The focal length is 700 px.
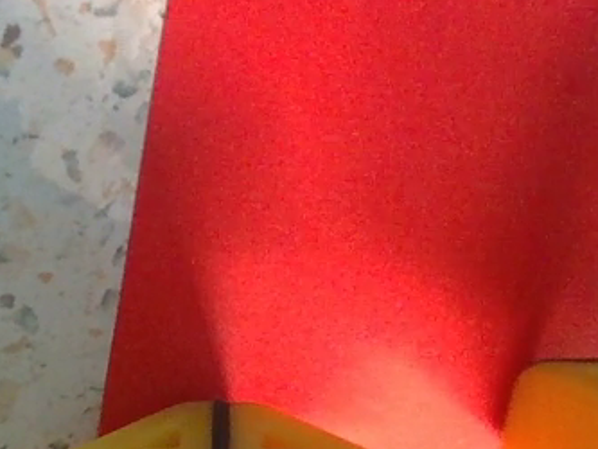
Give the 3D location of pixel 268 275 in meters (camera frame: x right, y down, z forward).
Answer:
(-0.004, 0.006, 0.088)

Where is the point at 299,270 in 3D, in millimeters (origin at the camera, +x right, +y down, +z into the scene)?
(0, 6, 89)

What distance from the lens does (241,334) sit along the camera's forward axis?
0.292 feet

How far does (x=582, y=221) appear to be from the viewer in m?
0.11

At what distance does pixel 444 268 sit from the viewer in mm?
99

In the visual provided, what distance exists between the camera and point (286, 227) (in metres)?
0.09

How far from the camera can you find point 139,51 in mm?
71

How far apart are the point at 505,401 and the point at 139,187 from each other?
69 millimetres

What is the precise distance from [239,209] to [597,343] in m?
0.07

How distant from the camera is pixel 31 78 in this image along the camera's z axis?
2.55 inches

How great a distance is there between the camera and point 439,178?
94 millimetres

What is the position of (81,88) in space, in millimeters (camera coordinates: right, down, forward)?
(-22, -14, 68)

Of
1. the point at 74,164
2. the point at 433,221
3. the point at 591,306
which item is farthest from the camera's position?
the point at 591,306

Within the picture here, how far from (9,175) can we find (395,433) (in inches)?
2.68

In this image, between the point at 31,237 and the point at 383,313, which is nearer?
the point at 31,237

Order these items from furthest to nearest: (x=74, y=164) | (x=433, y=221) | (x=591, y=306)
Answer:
(x=591, y=306)
(x=433, y=221)
(x=74, y=164)

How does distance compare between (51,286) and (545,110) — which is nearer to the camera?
(51,286)

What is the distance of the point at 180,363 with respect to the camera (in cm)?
8.7

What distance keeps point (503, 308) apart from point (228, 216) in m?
0.05

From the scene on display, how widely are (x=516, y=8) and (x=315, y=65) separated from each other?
29 millimetres

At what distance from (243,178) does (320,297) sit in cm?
2.0

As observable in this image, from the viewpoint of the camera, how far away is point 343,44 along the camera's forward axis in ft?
0.27
